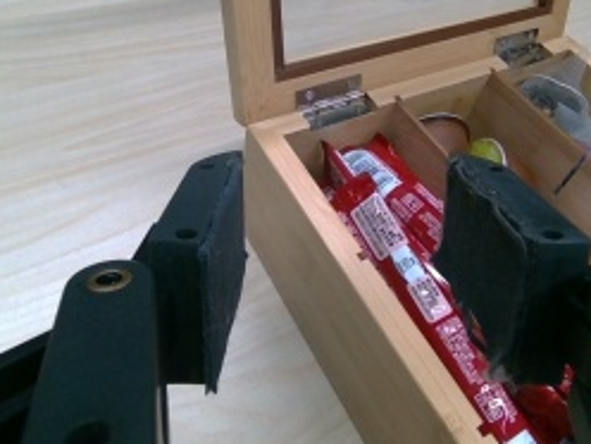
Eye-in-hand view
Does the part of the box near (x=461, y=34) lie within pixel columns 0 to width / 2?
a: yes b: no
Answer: b: no
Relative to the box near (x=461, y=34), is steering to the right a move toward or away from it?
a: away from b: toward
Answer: b: toward
